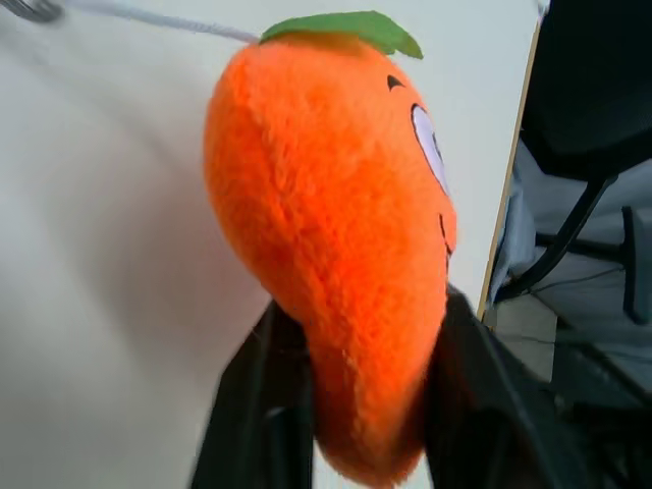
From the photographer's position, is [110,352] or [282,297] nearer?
[282,297]

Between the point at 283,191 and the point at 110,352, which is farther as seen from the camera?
the point at 110,352

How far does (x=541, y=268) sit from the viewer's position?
77.0 centimetres

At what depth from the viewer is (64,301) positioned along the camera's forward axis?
0.121 m

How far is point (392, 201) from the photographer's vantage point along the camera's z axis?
63 millimetres

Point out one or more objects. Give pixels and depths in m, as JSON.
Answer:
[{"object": "orange plush toy", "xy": [336, 233], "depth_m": 0.059}]

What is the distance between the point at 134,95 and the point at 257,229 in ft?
0.357

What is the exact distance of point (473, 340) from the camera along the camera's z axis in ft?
0.207

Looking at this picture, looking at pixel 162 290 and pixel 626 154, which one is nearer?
pixel 162 290

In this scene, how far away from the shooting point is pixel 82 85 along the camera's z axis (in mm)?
131

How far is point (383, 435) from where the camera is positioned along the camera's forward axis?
6.2cm

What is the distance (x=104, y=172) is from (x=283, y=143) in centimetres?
9.8

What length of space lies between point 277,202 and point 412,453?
0.154 ft

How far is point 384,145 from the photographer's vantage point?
67mm

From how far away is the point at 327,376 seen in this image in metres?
0.061

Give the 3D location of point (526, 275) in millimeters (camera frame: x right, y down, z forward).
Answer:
(401, 62, 780)

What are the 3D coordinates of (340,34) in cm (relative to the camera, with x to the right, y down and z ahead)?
(0.4, -4.3, 8.2)

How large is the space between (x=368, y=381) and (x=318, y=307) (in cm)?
1.3
